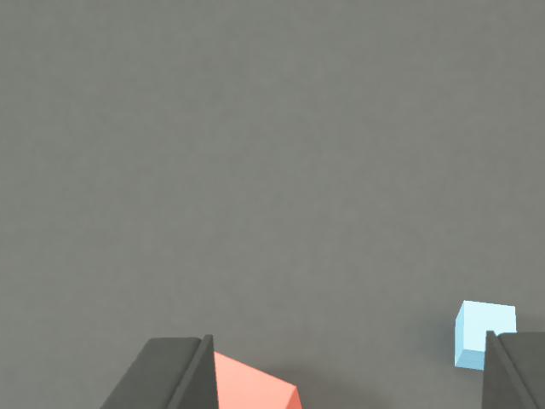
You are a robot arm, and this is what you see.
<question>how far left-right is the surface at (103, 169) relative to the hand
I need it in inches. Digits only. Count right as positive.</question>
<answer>-6</answer>
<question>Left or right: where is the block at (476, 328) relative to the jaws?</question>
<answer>right</answer>
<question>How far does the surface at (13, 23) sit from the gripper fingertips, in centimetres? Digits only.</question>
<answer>40</answer>
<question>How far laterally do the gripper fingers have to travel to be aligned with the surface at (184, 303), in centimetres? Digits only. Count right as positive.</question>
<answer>-8</answer>
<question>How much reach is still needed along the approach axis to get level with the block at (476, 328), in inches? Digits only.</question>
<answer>4</answer>
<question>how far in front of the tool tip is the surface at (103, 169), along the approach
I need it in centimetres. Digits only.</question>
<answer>19</answer>
